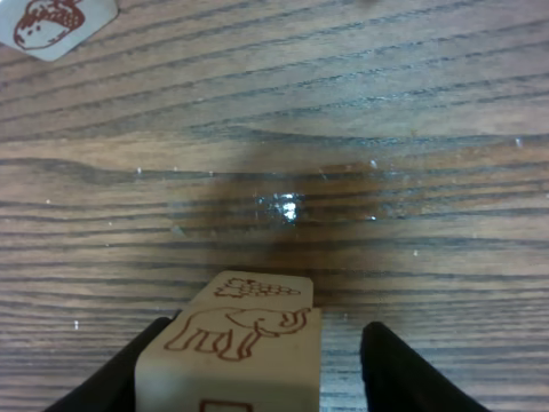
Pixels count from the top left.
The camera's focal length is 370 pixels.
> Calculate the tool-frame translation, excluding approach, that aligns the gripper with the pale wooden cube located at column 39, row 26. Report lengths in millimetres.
Move 68mm left and 74mm up.
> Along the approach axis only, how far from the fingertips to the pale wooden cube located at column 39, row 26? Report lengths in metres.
The pale wooden cube located at column 39, row 26: 0.04m.
